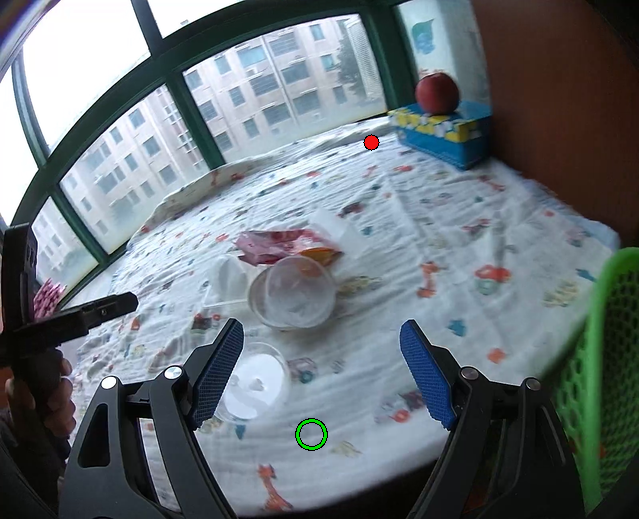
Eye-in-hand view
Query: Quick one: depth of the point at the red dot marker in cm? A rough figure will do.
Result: 57
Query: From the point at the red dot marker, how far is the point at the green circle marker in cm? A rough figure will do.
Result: 61
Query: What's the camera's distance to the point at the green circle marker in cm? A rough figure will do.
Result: 16
